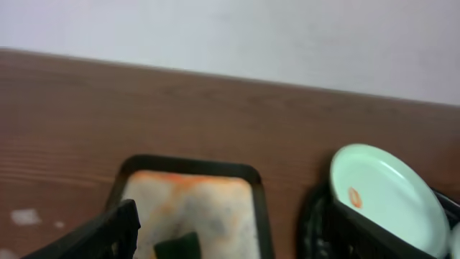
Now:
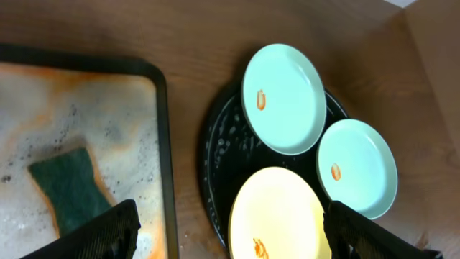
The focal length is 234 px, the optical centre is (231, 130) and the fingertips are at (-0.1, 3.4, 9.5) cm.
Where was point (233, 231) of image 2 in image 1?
out of view
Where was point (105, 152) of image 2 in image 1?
[210, 242]
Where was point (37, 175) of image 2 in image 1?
[160, 253]
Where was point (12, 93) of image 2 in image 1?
[149, 192]
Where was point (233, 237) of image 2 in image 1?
out of view
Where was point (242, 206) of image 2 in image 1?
out of view
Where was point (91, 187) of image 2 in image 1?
out of view
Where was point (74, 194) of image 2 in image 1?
out of view
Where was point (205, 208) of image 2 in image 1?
out of view
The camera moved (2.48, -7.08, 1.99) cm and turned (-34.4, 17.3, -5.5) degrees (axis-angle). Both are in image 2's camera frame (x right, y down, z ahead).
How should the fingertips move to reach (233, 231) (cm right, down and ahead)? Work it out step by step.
In image 1: out of view, so can't triangulate
Depth by eye ≈ 28.3 cm
Right of the camera = (x − centre x) × depth ÷ focal length = (233 − 231) × 28.3 ÷ 234 = 0.2 cm
Down from the camera = (y − centre y) × depth ÷ focal length = (231 − 130) × 28.3 ÷ 234 = 12.2 cm
Offset = (right, down, depth) − fingertips = (0.2, 12.2, 28.3) − (-0.1, 3.4, 9.5) = (0.3, 8.8, 18.8) cm
Between the fingers? no
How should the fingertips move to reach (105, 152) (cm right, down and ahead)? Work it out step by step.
In image 1: (210, 242)
Lens distortion: small
Without the rotation = (210, 242) rotated by (34.4, -17.3, 5.5) degrees = (134, 89)
Shift in y = 89 − 152 = -63 px
Pixels from centre = 89 − 130 = -41 px
Depth = (focal length × move down − pixels from centre × move ahead) ÷ shift = (234 × (-7.08) − (-41) × 1.99) ÷ (-63) = (-1656.72 − (-81.59)) ÷ (-63) = -1575.13 ÷ (-63) = 25.0 cm
Right of the camera ≈ -13.6 cm
Down from the camera ≈ 2.5 cm
Offset = (right, down, depth) − fingertips = (-13.6, 2.5, 25.0) − (-0.1, 3.4, 9.5) = (-13.5, -0.9, 15.5) cm
Between the fingers? no
